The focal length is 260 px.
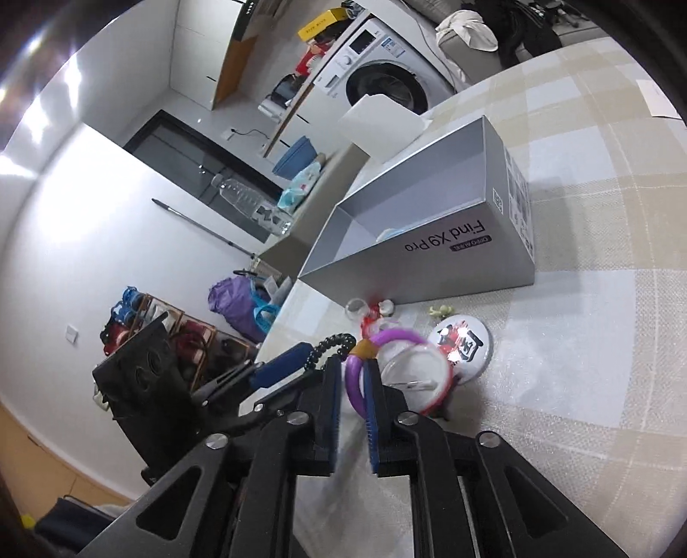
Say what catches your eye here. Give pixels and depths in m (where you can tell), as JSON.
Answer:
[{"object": "white round badge", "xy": [414, 374], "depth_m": 0.132}, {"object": "purple bangle", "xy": [356, 374]}, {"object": "box", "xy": [429, 253], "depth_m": 0.138}]

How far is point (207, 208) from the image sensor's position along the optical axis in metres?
1.37

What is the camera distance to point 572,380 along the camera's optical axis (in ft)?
0.27

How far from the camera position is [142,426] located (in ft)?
0.37

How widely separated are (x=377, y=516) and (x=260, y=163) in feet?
8.52

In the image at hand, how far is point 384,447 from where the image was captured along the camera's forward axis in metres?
0.07

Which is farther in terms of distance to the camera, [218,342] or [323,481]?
[218,342]

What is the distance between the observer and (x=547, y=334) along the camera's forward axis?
0.10 meters

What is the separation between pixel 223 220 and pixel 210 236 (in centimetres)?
13.2

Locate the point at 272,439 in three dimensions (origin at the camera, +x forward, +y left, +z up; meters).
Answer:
(0.065, 0.022, -0.040)

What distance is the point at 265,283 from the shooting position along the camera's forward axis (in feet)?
1.63

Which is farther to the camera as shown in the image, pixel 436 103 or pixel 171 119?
pixel 171 119

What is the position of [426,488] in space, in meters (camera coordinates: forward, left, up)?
(0.047, -0.017, -0.044)

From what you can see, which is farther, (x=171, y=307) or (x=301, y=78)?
(x=301, y=78)

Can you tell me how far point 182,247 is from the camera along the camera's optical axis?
129.5 cm

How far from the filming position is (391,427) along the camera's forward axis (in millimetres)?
74

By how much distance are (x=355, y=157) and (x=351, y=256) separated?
0.54 m

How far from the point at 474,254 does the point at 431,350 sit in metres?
0.06
